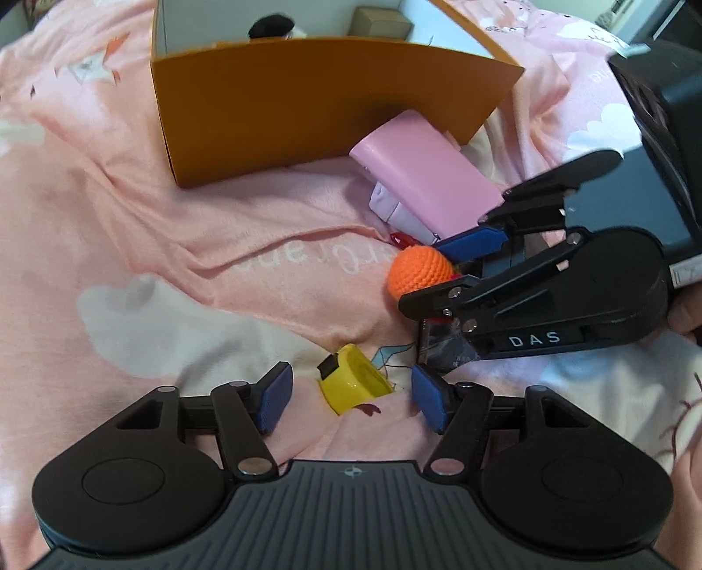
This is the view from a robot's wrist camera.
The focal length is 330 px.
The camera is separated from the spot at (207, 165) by 200mm.
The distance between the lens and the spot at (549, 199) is 145mm.
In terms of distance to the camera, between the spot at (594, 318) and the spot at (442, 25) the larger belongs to the spot at (442, 25).
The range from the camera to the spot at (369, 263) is 222mm.
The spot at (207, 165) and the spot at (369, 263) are 134mm apart.
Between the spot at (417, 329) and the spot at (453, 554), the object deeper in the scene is the spot at (417, 329).
